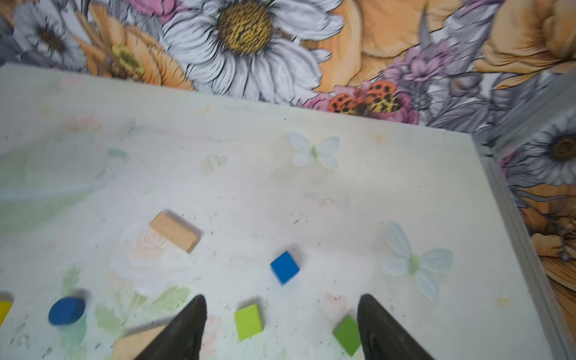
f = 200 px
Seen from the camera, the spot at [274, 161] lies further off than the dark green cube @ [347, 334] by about 5.3 inches.
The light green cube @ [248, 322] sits 9.9 inches from the camera.
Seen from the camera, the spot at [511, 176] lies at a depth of 17.0 inches.
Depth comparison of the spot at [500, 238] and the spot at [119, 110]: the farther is the spot at [119, 110].
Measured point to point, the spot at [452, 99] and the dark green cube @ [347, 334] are 18.0 inches apart.
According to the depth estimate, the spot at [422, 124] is 18.4 inches from the camera.
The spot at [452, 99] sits 16.0 inches from the camera.
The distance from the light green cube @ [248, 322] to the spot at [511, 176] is 23.2 inches.
